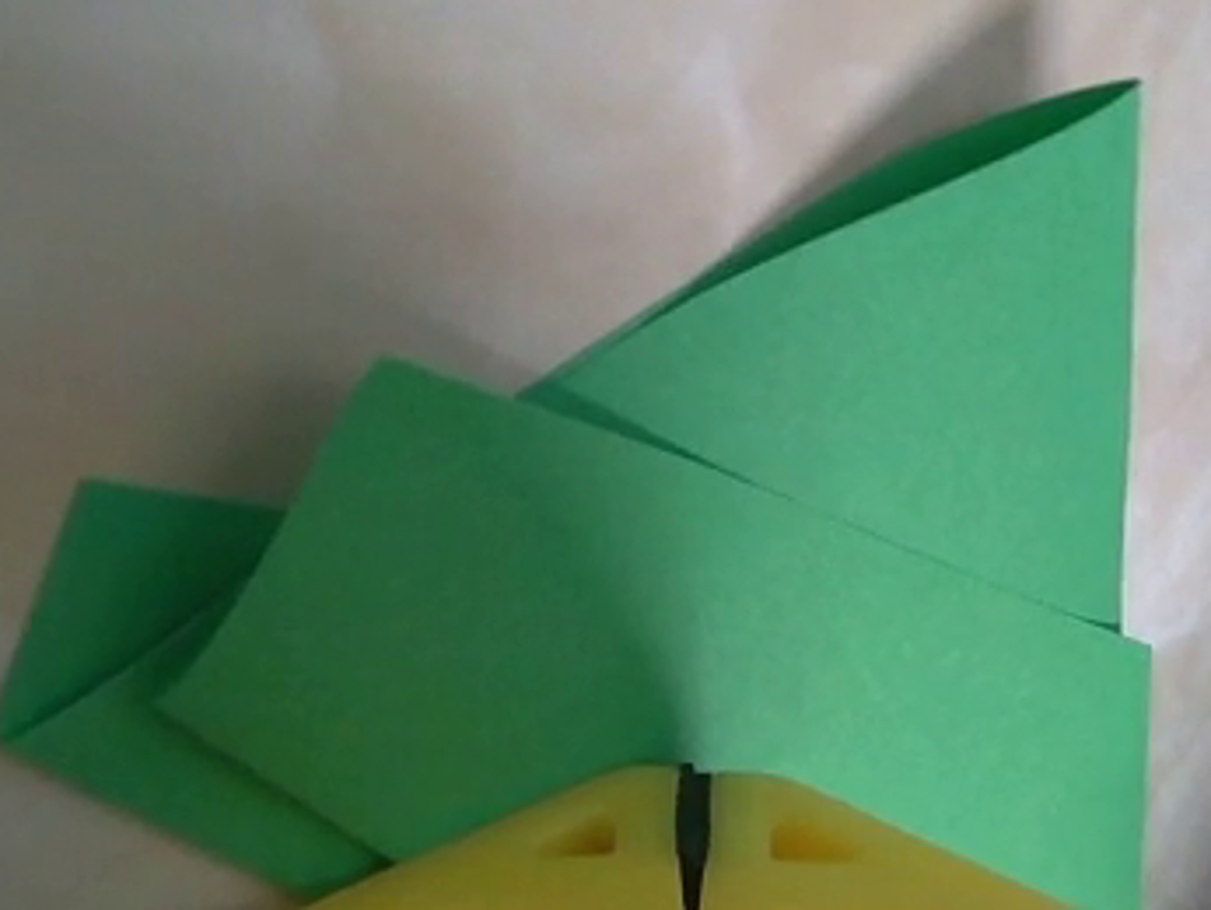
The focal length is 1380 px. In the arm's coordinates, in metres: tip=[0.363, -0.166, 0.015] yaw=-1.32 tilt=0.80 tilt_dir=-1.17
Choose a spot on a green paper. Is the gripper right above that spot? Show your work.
Green paper: at (148, 565)
Going straight down, the gripper lands at: (661, 823)
Error right in the picture ≈ -0.033 m
Error up in the picture ≈ 0.033 m
Picture right, in the arm's axes = (cos(yaw), sin(yaw)) = (cos(-1.32), sin(-1.32)) = (0.248, -0.969)
Picture up, in the arm's axes = (-sin(yaw), cos(yaw)) = (0.969, 0.248)
Move = error right × picture right + error up × picture up = -0.033 × (0.248, -0.969) + 0.033 × (0.969, 0.248) = (0.024, 0.040) m
Target = tip + move = (0.363, -0.166) + (0.024, 0.040) = (0.387, -0.126) m
Length of the move = √(0.024² + 0.040²) = 0.047 m
Lined up (within 0.02 m)? 0.047 ≥ 0.02, so no
